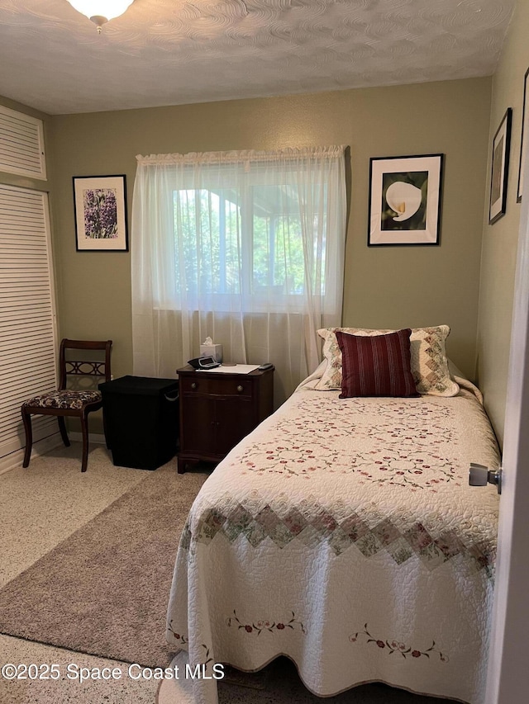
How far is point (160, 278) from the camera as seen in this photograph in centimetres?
386

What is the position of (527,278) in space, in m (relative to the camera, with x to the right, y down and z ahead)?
(0.37, -0.10, 0.74)

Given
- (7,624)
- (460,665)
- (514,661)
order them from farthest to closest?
(7,624)
(460,665)
(514,661)

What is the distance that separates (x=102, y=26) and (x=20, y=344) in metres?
2.24

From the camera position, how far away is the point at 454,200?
329 cm

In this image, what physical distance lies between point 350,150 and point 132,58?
4.76 ft

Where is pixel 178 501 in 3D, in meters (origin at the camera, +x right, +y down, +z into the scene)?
(-0.52, 0.90, 3.14)

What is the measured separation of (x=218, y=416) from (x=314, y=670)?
79.4 inches

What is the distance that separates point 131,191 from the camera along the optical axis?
391 centimetres

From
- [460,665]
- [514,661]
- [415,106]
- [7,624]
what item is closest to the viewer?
[514,661]

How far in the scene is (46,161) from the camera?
4.02 metres

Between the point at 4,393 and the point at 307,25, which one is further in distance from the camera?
the point at 4,393

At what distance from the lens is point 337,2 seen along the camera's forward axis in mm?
2229

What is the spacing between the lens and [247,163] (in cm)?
360

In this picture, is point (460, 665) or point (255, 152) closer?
point (460, 665)

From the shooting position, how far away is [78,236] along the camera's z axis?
4.11m

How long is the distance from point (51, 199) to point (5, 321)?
3.59 ft

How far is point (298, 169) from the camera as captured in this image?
3.50 meters

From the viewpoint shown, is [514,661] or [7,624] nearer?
[514,661]

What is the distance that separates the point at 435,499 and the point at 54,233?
12.1ft

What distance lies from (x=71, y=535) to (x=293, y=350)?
1.82 meters

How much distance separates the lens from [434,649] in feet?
4.87

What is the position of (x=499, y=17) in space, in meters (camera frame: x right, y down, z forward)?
(1.07, -1.53, 2.37)
